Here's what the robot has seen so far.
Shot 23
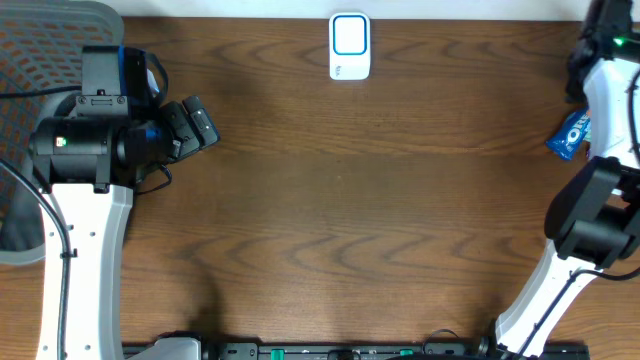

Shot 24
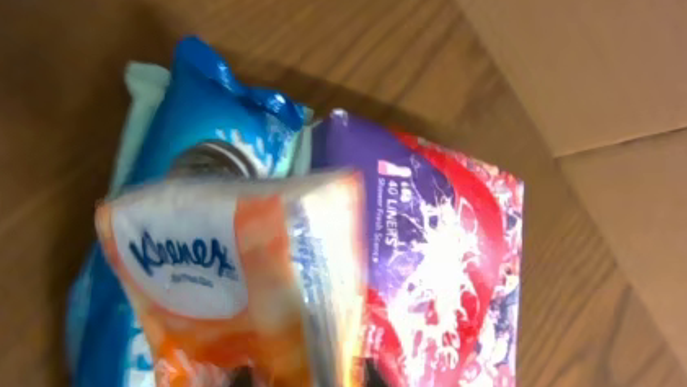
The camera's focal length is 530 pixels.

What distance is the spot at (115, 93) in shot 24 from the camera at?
roughly 0.237 m

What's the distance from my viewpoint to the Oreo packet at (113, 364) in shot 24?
roughly 0.184 m

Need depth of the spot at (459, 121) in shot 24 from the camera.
roughly 0.362 m

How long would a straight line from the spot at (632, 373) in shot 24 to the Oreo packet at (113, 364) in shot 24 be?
roughly 0.394 m

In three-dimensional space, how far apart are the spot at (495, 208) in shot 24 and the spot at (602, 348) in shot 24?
roughly 0.211 m

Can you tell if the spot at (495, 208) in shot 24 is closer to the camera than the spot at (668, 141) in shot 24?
yep

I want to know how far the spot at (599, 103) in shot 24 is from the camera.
roughly 0.381 m

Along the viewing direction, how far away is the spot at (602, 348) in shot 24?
roughly 0.405 m

